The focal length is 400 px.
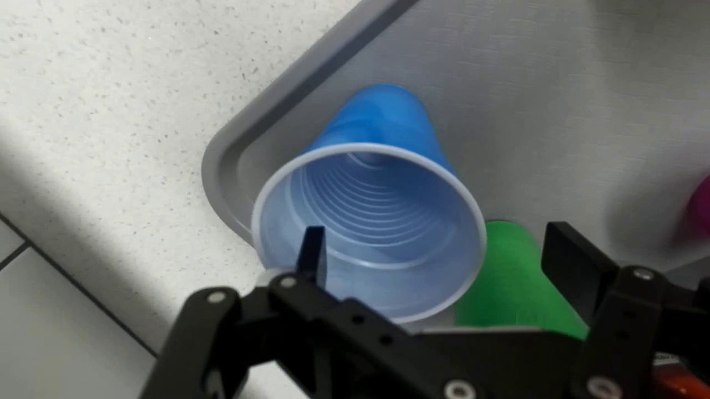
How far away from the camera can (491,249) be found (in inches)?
10.41

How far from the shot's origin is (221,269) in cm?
35.5

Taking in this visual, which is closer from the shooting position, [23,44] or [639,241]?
[23,44]

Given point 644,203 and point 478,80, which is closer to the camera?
point 478,80

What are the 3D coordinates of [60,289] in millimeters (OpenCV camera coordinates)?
(-272, 86, 370)

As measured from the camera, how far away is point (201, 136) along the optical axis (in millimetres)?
282

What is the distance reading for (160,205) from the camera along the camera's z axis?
1.054 ft

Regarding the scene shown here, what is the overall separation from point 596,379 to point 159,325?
1.404 ft

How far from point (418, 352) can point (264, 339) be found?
0.05m

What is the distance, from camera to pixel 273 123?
0.27 meters

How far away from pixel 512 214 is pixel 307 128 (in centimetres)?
15.5

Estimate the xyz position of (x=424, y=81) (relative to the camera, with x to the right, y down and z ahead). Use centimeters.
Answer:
(3.9, -6.8, 24.1)

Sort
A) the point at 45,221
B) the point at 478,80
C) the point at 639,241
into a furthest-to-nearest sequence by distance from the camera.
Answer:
the point at 45,221, the point at 639,241, the point at 478,80

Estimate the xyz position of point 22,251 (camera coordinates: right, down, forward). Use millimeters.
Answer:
(-293, 49, 352)

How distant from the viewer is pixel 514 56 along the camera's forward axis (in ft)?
0.75

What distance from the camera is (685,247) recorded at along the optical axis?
28.6cm

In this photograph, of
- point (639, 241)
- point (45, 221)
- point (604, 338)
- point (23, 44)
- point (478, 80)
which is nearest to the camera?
point (604, 338)

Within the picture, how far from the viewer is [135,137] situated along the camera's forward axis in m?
0.29

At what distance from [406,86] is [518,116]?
7.1 cm

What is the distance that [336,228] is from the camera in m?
0.21

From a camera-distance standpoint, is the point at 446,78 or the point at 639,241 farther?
the point at 639,241

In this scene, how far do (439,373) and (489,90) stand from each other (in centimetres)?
20.1

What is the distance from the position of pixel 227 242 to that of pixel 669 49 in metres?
0.32
